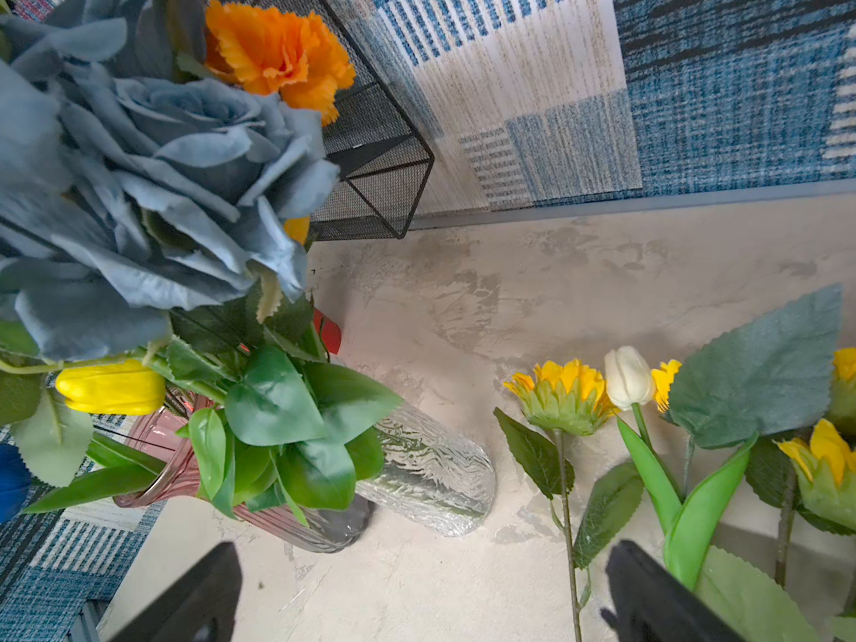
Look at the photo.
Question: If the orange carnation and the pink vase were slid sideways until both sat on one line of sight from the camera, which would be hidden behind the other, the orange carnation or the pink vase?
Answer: the pink vase

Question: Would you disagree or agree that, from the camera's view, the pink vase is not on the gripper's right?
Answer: agree

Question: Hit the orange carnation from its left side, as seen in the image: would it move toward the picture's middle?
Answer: yes

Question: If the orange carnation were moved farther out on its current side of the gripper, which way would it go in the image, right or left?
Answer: left

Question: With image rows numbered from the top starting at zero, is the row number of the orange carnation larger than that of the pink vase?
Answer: no

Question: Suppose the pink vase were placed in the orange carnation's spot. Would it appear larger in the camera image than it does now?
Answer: yes

